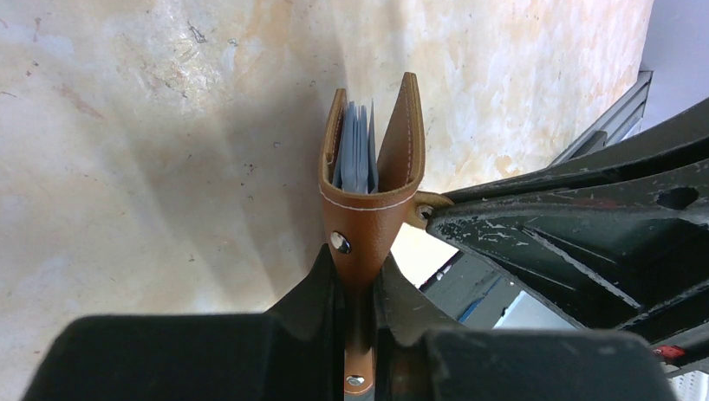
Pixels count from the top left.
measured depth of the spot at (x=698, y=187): 10 cm
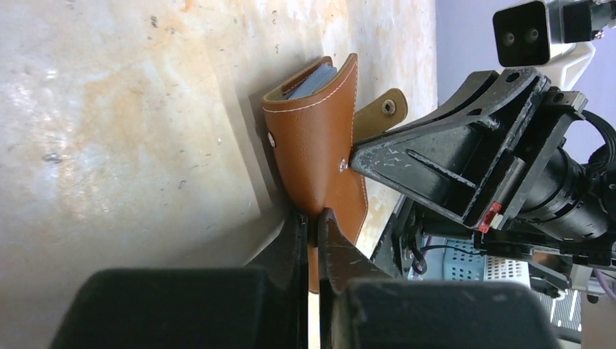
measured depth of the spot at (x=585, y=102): 18 cm
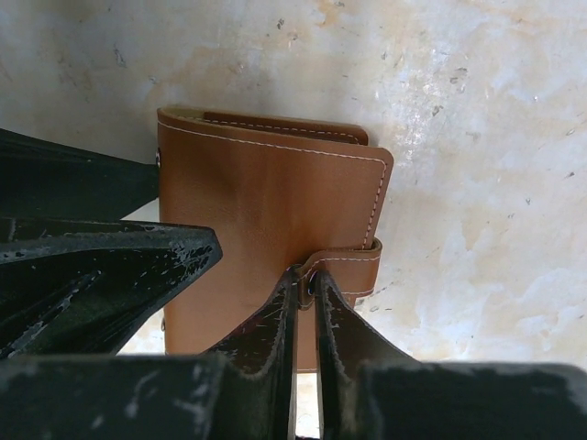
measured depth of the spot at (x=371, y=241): 15 cm
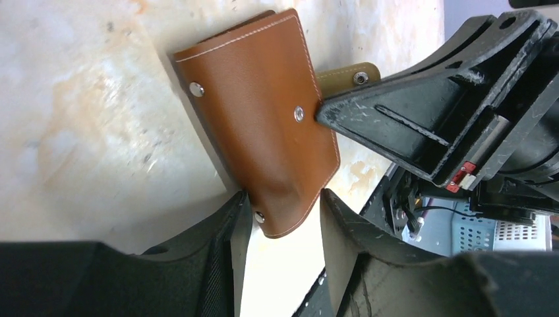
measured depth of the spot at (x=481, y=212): 31 cm
